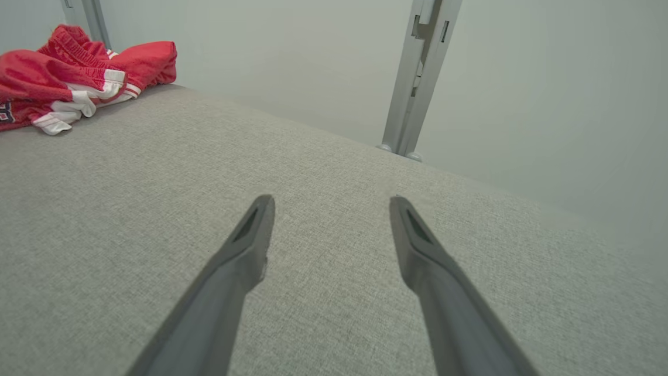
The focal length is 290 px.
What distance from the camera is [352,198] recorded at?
0.853 ft

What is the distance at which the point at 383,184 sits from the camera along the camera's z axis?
0.290 m

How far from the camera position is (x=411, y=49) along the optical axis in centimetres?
55.7

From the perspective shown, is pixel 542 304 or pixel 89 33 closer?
pixel 542 304

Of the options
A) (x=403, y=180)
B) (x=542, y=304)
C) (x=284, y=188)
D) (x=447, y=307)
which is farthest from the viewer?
(x=403, y=180)

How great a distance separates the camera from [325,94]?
0.675 meters

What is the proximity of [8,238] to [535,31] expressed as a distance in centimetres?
69.3

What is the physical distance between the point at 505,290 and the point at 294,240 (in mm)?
148

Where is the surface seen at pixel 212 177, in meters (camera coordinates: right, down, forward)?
(-0.111, -0.010, 0.259)

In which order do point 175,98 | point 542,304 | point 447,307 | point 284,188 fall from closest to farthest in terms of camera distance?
point 447,307
point 542,304
point 284,188
point 175,98

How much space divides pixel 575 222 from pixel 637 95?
0.350 metres

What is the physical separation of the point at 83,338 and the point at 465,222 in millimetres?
275

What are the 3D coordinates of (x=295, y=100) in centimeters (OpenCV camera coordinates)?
(-9.7, -22.1, 71.7)

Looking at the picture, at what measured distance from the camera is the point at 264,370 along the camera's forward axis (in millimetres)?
142

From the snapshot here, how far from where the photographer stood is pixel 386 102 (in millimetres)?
626

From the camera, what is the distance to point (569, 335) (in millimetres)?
179

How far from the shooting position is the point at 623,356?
0.563 feet

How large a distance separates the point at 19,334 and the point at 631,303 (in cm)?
38.7

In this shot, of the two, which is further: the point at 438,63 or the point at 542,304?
the point at 438,63

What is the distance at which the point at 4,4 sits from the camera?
24.44 inches

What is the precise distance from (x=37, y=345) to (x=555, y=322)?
295 mm

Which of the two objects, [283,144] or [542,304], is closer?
[542,304]

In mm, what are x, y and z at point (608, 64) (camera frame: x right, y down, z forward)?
(435, -196, 451)
